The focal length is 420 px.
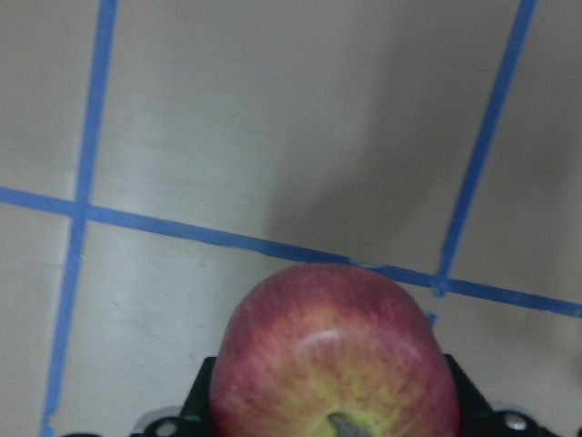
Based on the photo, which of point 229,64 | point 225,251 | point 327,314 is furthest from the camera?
point 225,251

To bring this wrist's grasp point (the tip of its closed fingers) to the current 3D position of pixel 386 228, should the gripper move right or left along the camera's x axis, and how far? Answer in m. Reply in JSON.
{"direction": "right", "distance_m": 0.048}

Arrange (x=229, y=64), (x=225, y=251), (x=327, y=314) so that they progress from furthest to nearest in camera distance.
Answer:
(x=225, y=251) → (x=229, y=64) → (x=327, y=314)

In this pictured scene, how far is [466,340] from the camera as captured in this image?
29.6 centimetres

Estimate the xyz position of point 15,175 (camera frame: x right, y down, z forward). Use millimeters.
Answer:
(-172, -26, 257)

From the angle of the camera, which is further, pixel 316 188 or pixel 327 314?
pixel 316 188

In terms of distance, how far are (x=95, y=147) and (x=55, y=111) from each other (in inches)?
1.22

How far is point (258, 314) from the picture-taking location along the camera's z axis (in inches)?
5.69

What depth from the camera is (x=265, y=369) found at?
0.434 ft

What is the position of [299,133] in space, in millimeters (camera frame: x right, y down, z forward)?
(3, -52, 260)

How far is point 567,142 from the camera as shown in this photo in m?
0.270

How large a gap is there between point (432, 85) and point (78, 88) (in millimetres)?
213

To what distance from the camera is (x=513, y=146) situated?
0.881 feet

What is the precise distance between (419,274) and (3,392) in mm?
297

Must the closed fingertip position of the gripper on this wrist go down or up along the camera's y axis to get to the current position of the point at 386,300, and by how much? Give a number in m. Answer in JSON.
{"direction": "up", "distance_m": 0.030}

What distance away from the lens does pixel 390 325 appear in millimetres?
137

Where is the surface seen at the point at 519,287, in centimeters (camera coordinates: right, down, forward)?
(15.5, 4.8, 28.9)

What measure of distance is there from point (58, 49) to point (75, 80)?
0.019m

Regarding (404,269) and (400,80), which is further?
(404,269)

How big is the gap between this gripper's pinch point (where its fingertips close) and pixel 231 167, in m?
0.145

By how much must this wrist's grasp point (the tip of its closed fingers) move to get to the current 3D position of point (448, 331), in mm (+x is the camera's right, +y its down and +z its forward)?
(96, 21, 134)

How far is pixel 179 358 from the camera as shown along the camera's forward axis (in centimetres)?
28.8

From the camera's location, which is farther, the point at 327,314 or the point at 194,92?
the point at 194,92

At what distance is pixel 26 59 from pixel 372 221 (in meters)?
0.229

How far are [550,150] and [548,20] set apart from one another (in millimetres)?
79

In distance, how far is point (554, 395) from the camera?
1.015 ft

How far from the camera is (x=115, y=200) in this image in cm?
26.4
